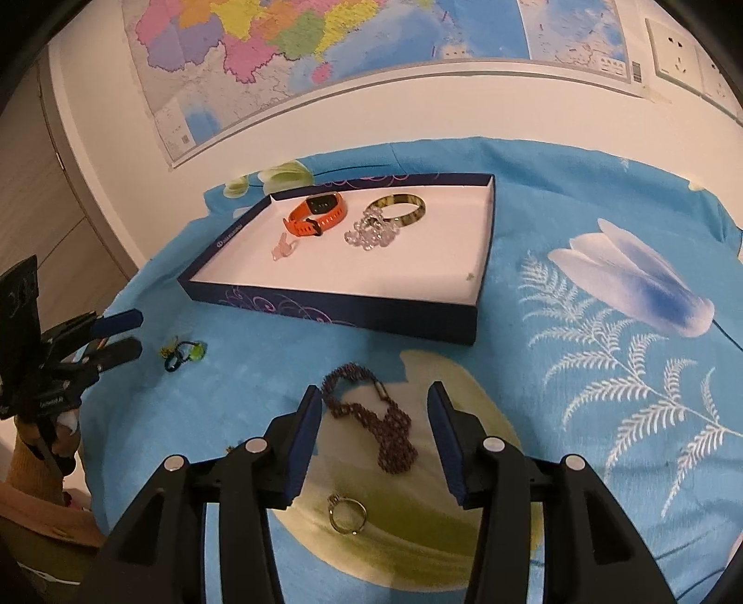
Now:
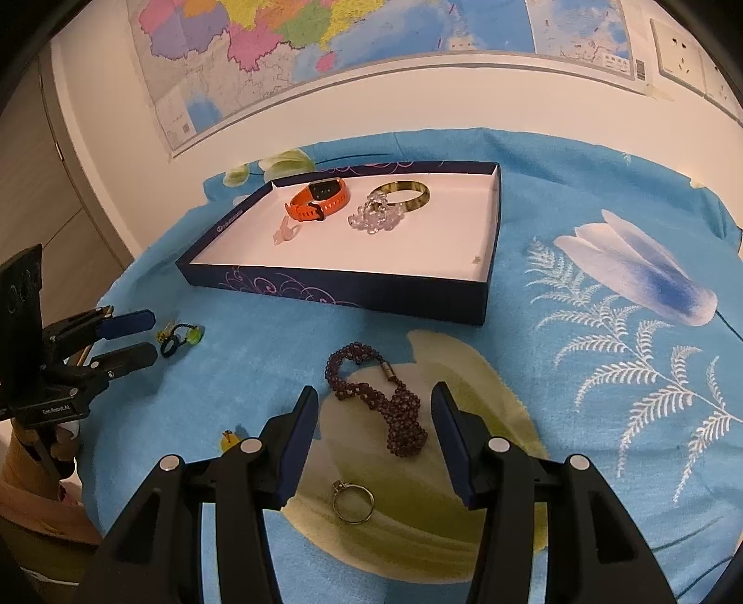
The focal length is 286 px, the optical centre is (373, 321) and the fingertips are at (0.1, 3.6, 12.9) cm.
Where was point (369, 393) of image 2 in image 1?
[363, 413]
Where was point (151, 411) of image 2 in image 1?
[156, 425]
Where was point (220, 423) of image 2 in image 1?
[223, 438]
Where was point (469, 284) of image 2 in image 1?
[458, 305]
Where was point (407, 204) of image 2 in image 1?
[402, 219]
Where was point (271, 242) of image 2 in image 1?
[270, 258]
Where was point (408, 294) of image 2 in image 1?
[401, 314]
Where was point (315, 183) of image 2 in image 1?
[312, 197]
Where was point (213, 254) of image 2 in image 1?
[214, 269]
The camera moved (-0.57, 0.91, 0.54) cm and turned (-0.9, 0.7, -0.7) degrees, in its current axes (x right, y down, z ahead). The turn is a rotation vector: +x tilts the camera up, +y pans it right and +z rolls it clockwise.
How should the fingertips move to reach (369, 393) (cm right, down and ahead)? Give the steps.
Match in image 1: (363, 413)
Lens distortion: too large to triangulate
Depth by eye ≈ 13.9 cm
Right of the camera = (x − centre x) × depth / focal length = (369 − 373) × 13.9 / 286 = -0.2 cm
Down from the camera = (y − centre y) × depth / focal length = (393 − 321) × 13.9 / 286 = 3.5 cm
Offset = (right, down, depth) − fingertips = (-0.2, 3.5, 13.9) − (0.1, 3.6, 12.9) = (-0.3, -0.1, 1.0) cm
If I closed now, would that point be between the fingertips? maybe
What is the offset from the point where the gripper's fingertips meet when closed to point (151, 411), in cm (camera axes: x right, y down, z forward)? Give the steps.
Match in image 1: (156, 425)
Lens distortion: too large to triangulate
Depth by eye ≈ 16.2 cm
Right of the camera ≈ -17.1 cm
Down from the camera ≈ 7.0 cm
Offset = (right, down, depth) − fingertips = (-17.1, 7.0, 16.2) − (0.1, 3.6, 12.9) = (-17.2, 3.4, 3.3) cm
If I closed now, would that point be between the fingertips? no
